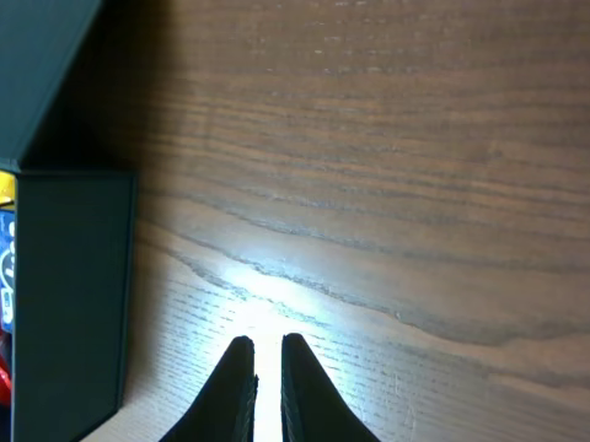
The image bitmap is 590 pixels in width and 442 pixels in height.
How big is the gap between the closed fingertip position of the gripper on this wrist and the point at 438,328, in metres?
0.130

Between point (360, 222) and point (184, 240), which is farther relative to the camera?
point (184, 240)

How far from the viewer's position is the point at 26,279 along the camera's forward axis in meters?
0.196

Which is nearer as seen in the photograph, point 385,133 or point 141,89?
point 385,133

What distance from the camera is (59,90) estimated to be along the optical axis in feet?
0.621

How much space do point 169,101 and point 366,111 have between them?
0.392 ft

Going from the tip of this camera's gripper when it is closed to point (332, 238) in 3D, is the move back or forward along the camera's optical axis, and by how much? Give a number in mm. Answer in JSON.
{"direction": "forward", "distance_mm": 116}

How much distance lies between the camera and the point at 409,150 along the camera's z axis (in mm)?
192

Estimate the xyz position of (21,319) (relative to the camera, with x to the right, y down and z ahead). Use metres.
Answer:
(-0.144, 0.052, 0.198)

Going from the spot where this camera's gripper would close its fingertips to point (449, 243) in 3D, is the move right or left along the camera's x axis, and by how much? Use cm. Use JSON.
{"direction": "right", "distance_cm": 7.9}

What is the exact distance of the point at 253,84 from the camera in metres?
0.215

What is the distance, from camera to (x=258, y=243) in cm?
22.7

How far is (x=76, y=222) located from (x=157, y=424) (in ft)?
0.513

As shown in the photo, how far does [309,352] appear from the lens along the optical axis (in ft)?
0.272

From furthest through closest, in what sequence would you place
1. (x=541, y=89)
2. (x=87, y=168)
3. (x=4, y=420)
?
(x=4, y=420) > (x=87, y=168) > (x=541, y=89)

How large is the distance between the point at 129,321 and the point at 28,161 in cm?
13.2

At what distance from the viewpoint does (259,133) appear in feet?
0.713

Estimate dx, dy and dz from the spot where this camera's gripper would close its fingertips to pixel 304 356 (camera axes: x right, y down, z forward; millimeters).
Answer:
(10, -7, -15)

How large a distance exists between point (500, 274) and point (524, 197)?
0.116 ft

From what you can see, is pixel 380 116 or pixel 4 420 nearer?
pixel 380 116

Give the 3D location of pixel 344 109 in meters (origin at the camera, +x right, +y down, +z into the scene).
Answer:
(0.024, -0.055, 0.200)

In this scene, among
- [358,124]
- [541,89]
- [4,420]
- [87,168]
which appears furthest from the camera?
[4,420]

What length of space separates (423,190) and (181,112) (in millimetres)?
144

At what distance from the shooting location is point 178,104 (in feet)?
0.766

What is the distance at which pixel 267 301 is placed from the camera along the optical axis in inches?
9.04

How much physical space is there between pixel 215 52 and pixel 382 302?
16.3 cm

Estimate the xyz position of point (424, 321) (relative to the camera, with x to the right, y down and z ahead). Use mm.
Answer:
(63, 49, 200)
